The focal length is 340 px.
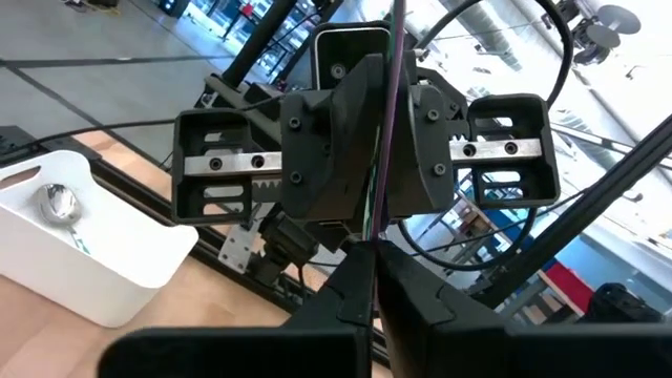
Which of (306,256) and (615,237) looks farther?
(615,237)

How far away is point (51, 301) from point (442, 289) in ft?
1.417

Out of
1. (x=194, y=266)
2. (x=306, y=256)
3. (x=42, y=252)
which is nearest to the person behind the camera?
(x=42, y=252)

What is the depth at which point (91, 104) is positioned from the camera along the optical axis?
87.96 inches

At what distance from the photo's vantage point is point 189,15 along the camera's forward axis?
4.837m

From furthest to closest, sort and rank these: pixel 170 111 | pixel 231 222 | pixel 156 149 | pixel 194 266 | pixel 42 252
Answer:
1. pixel 170 111
2. pixel 156 149
3. pixel 194 266
4. pixel 42 252
5. pixel 231 222

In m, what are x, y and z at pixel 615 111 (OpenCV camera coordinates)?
(3.109, -0.906, 3.775)

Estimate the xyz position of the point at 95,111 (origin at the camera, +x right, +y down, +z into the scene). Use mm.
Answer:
(-1590, -528, 2199)

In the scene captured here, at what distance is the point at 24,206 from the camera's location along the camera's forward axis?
0.384m

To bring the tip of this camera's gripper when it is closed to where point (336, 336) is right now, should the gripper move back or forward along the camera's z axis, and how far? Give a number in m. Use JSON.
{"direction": "back", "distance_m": 0.075}

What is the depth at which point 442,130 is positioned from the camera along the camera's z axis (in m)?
0.151

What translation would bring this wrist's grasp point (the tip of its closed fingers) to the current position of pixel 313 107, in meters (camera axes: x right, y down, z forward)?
(-0.021, -0.057, 0.043)

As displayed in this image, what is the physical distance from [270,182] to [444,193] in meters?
0.084

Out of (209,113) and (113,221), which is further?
(113,221)

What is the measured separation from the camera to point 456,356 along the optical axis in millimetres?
49

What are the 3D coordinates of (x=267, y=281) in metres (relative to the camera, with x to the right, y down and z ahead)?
(-0.122, 0.153, 0.581)

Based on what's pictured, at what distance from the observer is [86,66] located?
257.2cm

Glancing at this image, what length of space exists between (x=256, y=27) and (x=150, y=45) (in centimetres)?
369.4

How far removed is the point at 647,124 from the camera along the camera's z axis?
11.768 feet

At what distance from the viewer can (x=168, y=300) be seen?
446 millimetres

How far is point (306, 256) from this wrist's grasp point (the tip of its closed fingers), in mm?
482

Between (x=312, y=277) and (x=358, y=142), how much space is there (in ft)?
2.087

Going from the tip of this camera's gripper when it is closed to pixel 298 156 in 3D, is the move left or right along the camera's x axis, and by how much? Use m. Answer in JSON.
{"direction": "left", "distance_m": 0.028}

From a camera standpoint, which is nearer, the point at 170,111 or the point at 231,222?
the point at 231,222

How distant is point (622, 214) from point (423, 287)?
5.513 m

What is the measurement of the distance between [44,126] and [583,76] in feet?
15.609

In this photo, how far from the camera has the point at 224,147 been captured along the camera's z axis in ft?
0.580
